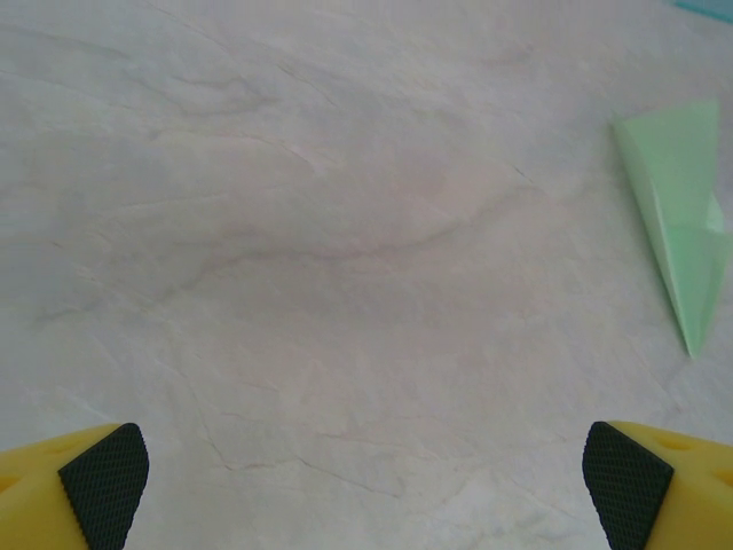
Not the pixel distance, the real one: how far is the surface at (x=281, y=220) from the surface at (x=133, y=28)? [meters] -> Approximately 0.174 m.
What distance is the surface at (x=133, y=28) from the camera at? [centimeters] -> Its depth is about 30.6 cm.
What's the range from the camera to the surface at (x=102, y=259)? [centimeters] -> 25.0 cm or so.
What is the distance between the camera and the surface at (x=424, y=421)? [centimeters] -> That's 26.2 cm.
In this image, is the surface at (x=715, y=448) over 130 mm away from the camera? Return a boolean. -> False
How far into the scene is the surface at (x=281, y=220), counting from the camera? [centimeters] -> 28.3 cm or so.
